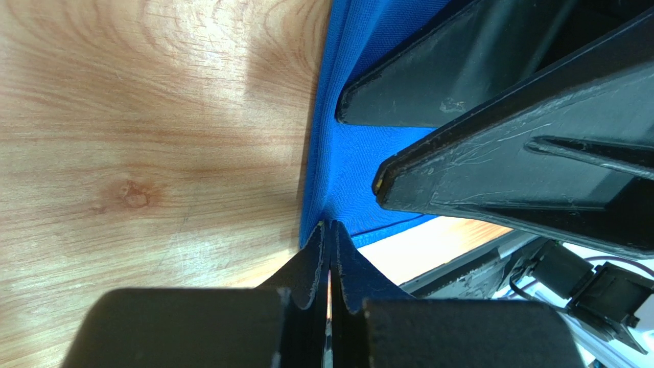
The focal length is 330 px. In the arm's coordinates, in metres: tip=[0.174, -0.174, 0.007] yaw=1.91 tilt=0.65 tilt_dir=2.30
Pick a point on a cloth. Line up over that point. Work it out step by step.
Cloth: at (371, 24)
Where the gripper would land: (322, 221)
Offset right in the image: about 0.013 m
Offset up in the image: about 0.083 m
Image right, in the arm's axes = (cos(yaw), sin(yaw)) = (cos(1.91), sin(1.91)) = (-0.333, 0.943)
Image up, in the arm's axes = (-sin(yaw), cos(yaw)) = (-0.943, -0.333)
Move = offset right * image right + offset up * image up = 0.013 * (-0.333, 0.943) + 0.083 * (-0.943, -0.333) = (-0.083, -0.015) m
New position = tip + move = (0.174, -0.174) + (-0.083, -0.015) = (0.091, -0.189) m
Distance to move = sqrt((-0.083)^2 + (-0.015)^2) = 0.084 m
Already lined up (within 0.02 m)? 0.084 >= 0.02, so no
